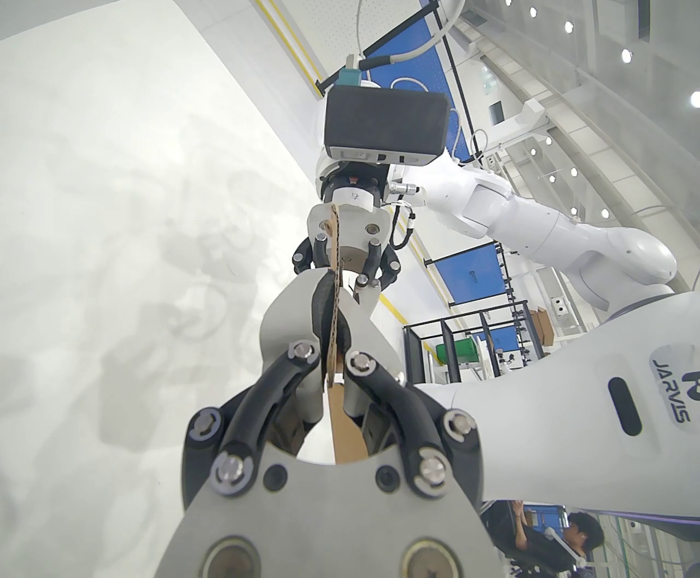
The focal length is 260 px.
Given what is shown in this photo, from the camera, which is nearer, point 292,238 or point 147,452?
point 147,452

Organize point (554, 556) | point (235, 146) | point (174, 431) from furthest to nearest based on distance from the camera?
1. point (554, 556)
2. point (235, 146)
3. point (174, 431)

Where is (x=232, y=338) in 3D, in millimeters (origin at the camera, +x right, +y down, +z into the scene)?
(-127, 56, 324)

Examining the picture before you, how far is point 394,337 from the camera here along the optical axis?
7.730 ft

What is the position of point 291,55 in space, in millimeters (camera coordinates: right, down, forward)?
(-388, -2122, 2238)

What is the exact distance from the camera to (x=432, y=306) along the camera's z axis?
373.8 centimetres

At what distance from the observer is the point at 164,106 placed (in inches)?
12.54

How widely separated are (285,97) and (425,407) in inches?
99.72

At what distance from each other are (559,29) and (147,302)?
6522mm

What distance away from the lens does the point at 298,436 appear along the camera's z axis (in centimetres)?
8.9

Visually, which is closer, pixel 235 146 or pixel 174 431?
pixel 174 431

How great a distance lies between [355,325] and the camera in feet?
0.352

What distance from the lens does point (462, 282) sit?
158.13 inches

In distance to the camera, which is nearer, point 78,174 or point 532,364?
point 78,174

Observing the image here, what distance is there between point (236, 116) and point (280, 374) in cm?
50.7

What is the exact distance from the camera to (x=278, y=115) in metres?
1.869

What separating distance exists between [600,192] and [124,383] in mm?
5800

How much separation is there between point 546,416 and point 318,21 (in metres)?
3.059

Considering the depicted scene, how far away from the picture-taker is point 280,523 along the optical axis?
0.050 meters

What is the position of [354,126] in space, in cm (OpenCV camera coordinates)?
(1.0, -9.0, 13.9)

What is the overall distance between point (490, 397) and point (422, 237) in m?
3.574

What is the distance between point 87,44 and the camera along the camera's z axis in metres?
0.245

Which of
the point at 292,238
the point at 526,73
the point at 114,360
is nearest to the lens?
the point at 114,360
